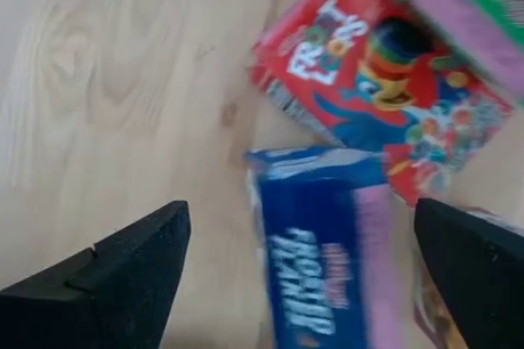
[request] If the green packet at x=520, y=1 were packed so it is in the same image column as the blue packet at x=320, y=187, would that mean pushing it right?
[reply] no
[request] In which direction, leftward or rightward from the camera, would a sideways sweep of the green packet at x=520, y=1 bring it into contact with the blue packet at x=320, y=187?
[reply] leftward
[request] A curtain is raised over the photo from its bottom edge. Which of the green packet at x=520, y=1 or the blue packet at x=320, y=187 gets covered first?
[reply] the blue packet
